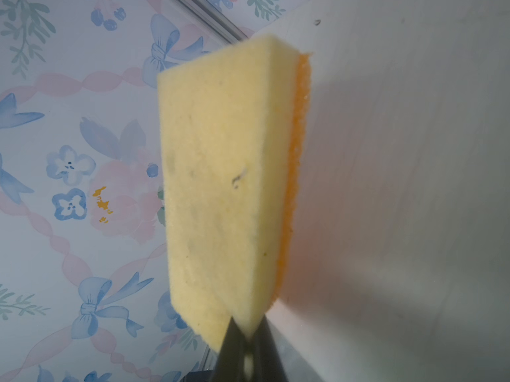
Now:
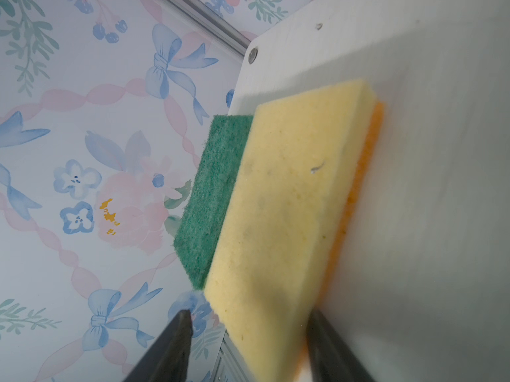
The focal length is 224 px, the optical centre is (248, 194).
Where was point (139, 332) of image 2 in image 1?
[129, 321]
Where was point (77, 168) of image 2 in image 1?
[71, 154]
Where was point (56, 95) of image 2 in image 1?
[51, 79]
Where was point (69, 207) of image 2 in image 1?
[62, 193]
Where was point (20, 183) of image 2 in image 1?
[12, 167]
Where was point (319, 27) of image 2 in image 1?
[317, 22]
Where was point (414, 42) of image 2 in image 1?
[399, 40]
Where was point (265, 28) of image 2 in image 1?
[263, 25]
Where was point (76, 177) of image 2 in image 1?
[69, 163]
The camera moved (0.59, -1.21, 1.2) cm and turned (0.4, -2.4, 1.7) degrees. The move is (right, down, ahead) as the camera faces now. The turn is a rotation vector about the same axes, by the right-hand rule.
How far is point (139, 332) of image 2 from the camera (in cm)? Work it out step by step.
Match in image 1: (129, 321)
Lens distortion: small, but non-square pixels can throw off triangulation
Depth by eye: about 56.0 cm
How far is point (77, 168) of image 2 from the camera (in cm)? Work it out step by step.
Match in image 1: (71, 154)
Lens distortion: small
With the camera's turn undone = (71, 154) rotated by (-0.4, 2.4, -1.7) degrees = (85, 162)
Parallax in x = 85 - 77 = 8 px, too small to triangulate
Depth by eye: about 43.4 cm
